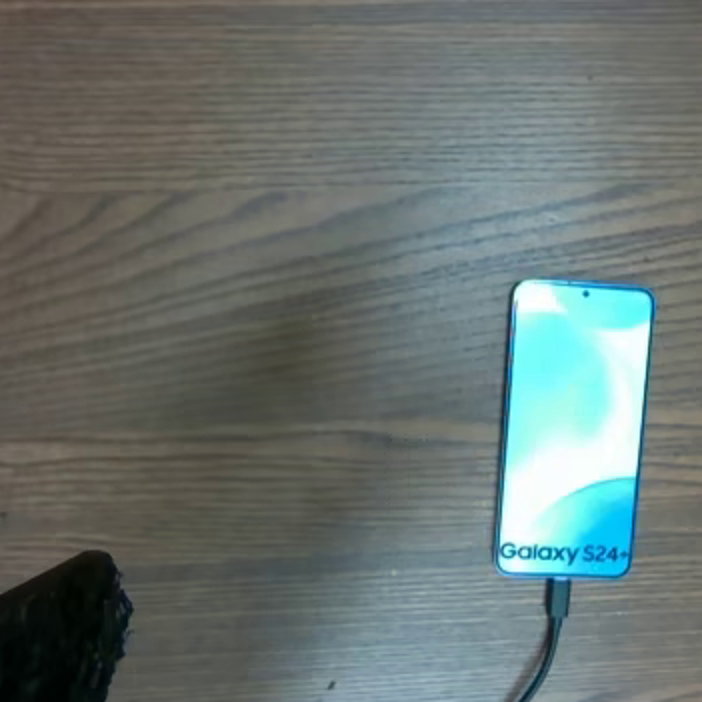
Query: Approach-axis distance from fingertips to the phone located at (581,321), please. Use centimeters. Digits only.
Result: 24.3
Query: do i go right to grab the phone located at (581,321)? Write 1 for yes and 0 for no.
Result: 1
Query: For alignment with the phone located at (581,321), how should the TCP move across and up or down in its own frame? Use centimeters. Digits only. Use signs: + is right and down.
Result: 7.3, 5.8
